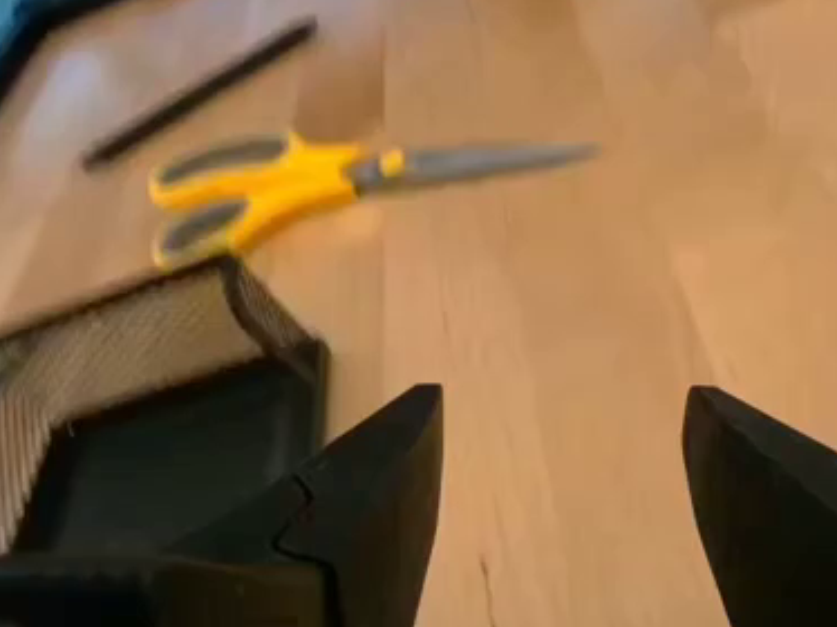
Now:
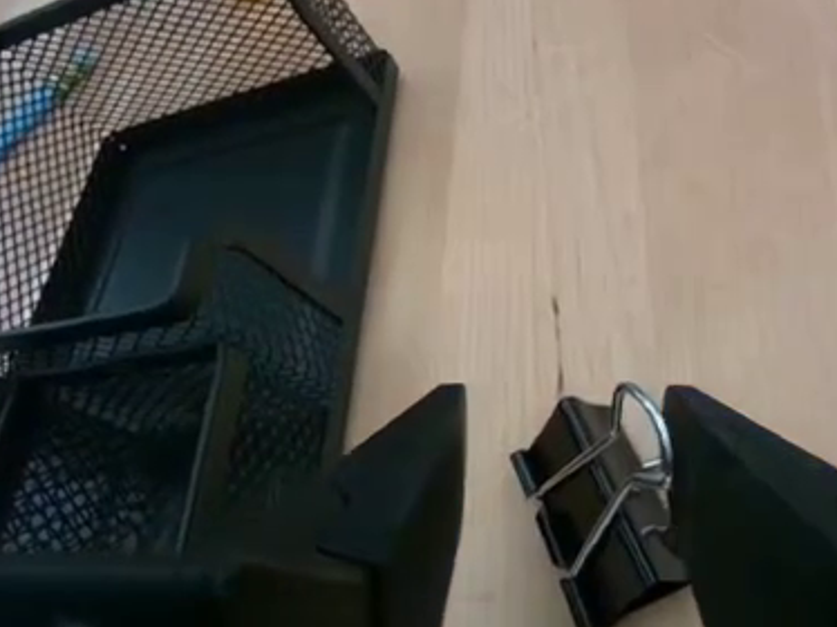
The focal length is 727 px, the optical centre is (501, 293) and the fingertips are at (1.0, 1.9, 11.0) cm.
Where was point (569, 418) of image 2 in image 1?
out of view
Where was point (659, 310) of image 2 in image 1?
[570, 565]
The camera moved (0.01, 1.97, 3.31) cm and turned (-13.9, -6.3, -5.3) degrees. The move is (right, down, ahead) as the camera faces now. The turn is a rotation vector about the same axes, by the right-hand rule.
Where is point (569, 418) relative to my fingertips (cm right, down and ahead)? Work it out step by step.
In image 1: out of view, so can't triangulate
Depth by eye ≈ 13.1 cm
Right of the camera = (x - centre x) * depth / focal length = (569 - 501) * 13.1 / 727 = 1.2 cm
Down from the camera = (y - centre y) * depth / focal length = (418 - 293) * 13.1 / 727 = 2.3 cm
From the fingertips = (right, down, depth) - fingertips = (1.2, 2.3, 13.1) - (1.0, 1.9, 11.0) = (0.2, 0.4, 2.1) cm
If I closed now, would that point be between the fingertips? no
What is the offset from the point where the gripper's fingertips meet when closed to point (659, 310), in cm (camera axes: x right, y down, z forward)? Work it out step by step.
In image 1: (570, 565)
Lens distortion: small
Corrected for the turn = (570, 565) rotated by (13.9, 6.3, 5.3) degrees = (629, 388)
Shift in y = 388 - 310 = 78 px
Pixels from centre = 388 - 293 = 95 px
Depth = (focal length * move down - pixels from centre * move ahead) / shift = (727 * 1.97 - 95 * 3.31) / 78 = (1432.19 - 314.45) / 78 = 1117.74 / 78 = 14.3 cm
Right of the camera = (x - centre x) * depth / focal length = (659 - 501) * 14.3 / 727 = 3.1 cm
Down from the camera = (y - centre y) * depth / focal length = (310 - 293) * 14.3 / 727 = 0.3 cm
From the fingertips = (right, down, depth) - fingertips = (3.1, 0.3, 14.3) - (1.0, 1.9, 11.0) = (2.1, -1.6, 3.3) cm
If I closed now, would that point be between the fingertips? no
